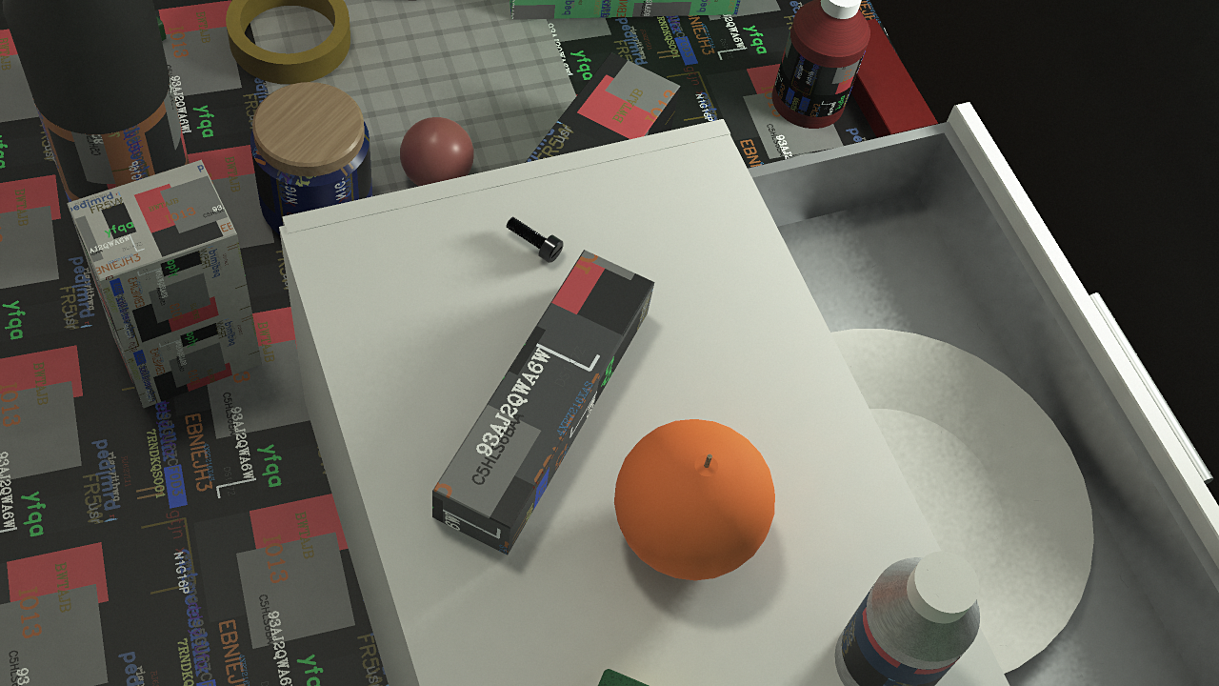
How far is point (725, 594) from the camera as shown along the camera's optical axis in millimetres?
766

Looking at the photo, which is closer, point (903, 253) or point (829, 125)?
point (903, 253)

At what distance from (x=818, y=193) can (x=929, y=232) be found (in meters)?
0.09

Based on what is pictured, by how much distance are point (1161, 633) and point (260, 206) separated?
2.284ft

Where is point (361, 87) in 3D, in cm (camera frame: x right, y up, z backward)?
(-20.2, 20.8, -119.1)

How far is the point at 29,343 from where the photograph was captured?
103.8cm

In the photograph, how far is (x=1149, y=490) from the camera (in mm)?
869

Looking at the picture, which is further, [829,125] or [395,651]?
[829,125]

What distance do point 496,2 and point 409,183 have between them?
0.687ft

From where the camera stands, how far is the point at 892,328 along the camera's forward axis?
0.98m

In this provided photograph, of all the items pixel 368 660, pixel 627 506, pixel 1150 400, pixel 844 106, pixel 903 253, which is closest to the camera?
pixel 627 506

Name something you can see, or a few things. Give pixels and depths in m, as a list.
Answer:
- block (888, 90): 1.221 m
- box (542, 403): 0.775 m

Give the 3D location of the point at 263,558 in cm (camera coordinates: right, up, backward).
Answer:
(-23.0, -14.3, -97.2)

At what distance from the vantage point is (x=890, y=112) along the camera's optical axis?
3.963ft

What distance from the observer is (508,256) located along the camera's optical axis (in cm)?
86.4

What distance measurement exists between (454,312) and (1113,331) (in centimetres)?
42.8

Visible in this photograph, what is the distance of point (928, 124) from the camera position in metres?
1.21

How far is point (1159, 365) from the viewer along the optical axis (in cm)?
121.6
